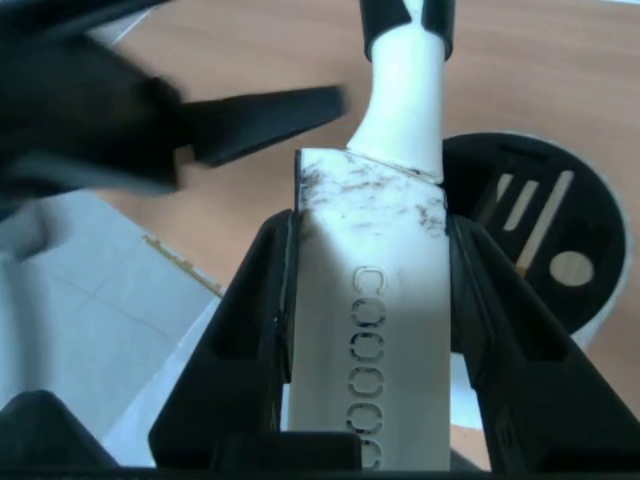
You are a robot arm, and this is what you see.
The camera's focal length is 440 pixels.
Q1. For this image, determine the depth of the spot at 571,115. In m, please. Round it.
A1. 0.48 metres

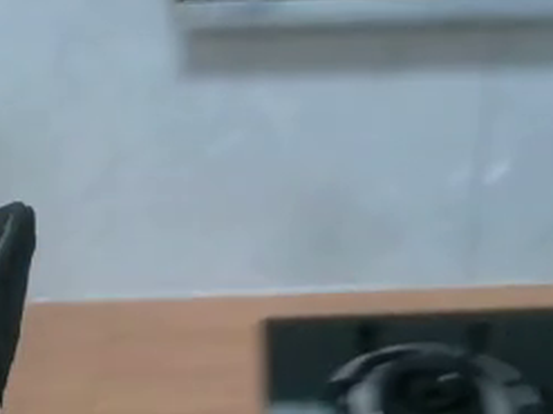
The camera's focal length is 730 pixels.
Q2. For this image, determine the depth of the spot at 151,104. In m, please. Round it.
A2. 0.85 metres

